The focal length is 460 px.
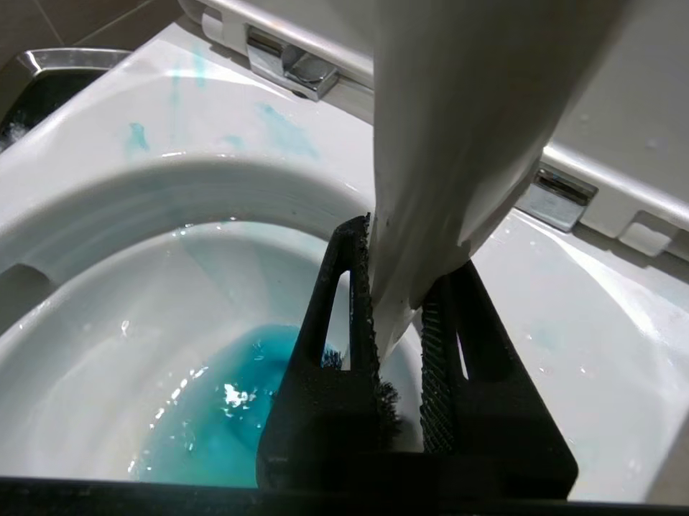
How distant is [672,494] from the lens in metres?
0.60

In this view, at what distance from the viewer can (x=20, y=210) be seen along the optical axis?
26.4cm

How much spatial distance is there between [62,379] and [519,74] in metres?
0.36

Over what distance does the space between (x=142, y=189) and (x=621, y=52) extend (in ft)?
0.87

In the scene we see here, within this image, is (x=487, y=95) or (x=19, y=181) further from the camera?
(x=19, y=181)

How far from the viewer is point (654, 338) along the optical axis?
21.5 cm

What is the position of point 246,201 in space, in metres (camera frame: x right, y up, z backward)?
(-0.065, 0.038, -0.310)

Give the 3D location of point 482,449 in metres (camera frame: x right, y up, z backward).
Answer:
(0.020, -0.028, -0.068)

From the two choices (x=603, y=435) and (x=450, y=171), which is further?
(x=603, y=435)

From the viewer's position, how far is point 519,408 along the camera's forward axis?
7.3 centimetres

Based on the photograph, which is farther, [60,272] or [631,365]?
[60,272]

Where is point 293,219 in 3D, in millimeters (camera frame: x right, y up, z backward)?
(-34, 26, -312)

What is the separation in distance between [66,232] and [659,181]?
324 mm

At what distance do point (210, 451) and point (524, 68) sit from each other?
367 millimetres

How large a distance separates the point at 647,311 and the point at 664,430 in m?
0.06

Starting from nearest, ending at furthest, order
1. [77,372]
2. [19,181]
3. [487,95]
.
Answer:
[487,95], [19,181], [77,372]

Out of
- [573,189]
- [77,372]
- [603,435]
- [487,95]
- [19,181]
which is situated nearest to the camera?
[487,95]

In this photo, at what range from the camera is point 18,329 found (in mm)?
296

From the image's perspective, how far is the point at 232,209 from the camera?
1.044 ft

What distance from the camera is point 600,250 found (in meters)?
0.24

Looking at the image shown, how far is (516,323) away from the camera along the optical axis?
0.731 ft

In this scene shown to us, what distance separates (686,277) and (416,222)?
20.9cm

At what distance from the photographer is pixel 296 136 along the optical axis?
0.28m
